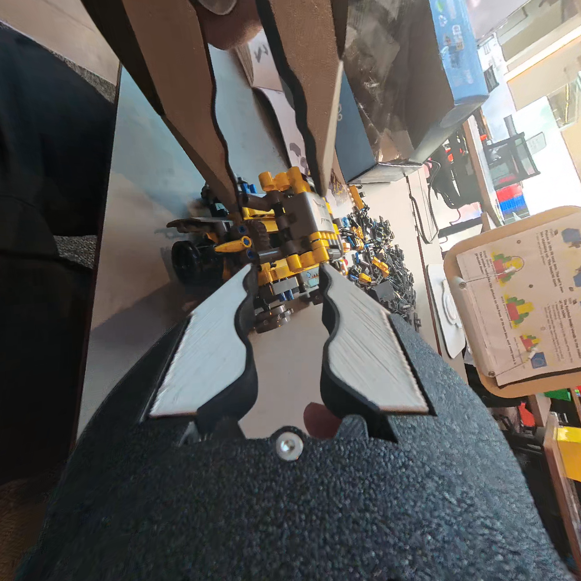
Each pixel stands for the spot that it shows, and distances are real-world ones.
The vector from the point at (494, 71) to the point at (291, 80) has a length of 512.6 centimetres.
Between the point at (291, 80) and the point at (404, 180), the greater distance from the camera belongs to the point at (404, 180).
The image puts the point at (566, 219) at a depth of 41.9 centimetres.
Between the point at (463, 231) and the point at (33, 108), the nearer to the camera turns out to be the point at (33, 108).
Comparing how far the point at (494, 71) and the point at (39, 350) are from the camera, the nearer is the point at (39, 350).
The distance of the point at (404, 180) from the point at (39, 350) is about 70.7 centimetres.
